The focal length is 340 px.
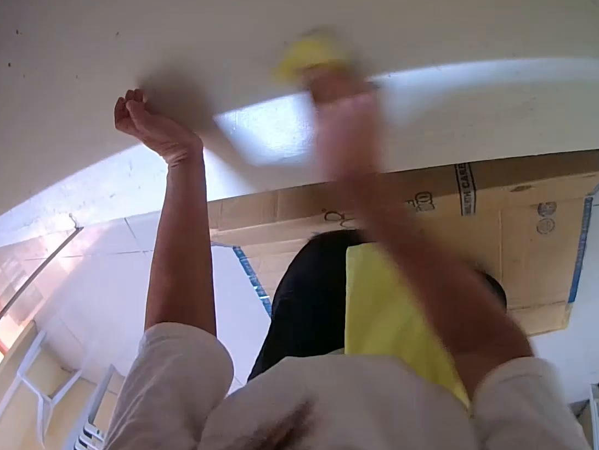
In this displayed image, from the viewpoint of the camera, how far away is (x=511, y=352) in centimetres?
24.5

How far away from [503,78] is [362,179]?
0.638 feet

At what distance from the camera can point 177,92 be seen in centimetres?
42.4

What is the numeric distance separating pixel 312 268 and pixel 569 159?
40.8 cm

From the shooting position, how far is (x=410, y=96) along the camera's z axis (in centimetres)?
32.4

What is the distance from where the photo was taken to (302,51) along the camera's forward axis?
32.7cm

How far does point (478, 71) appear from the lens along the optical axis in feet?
0.96

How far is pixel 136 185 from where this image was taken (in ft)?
1.76

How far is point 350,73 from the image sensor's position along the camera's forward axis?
319mm

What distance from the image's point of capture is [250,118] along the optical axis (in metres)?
0.40

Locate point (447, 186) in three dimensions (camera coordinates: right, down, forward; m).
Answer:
(0.187, -0.049, 0.400)

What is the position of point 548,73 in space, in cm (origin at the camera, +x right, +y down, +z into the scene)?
(26.1, -16.6, 26.4)

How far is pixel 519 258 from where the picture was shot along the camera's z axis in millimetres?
488

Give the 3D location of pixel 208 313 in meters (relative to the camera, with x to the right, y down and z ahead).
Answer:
(-0.105, 0.099, 0.365)

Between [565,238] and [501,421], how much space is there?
16.31 inches
